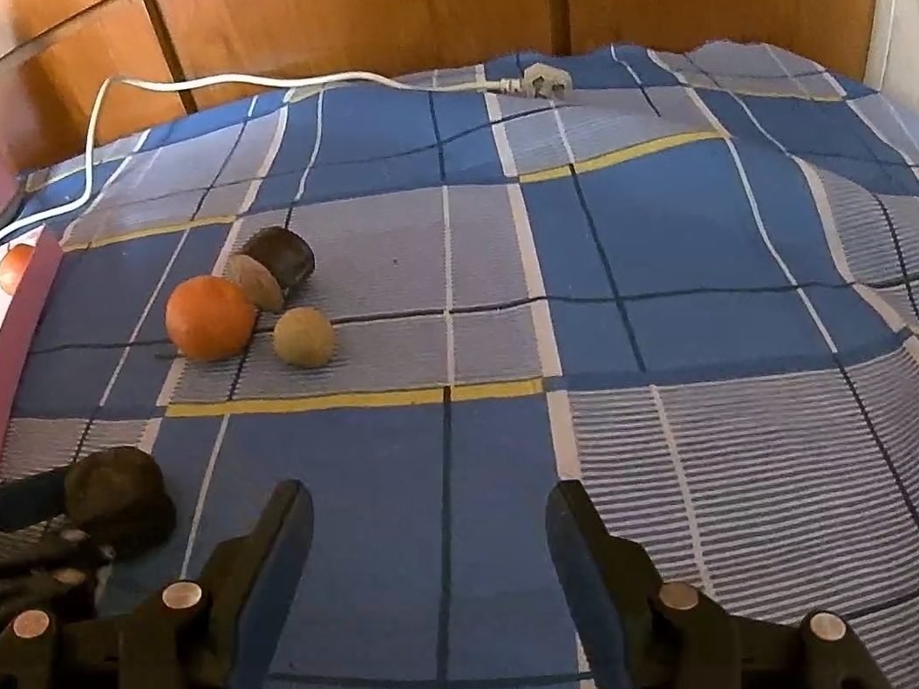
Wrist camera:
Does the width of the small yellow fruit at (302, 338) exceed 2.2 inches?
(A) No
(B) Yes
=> A
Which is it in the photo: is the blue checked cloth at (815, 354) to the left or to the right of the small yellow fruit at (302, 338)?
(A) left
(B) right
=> B
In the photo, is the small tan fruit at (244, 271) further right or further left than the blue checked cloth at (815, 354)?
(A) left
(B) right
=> A
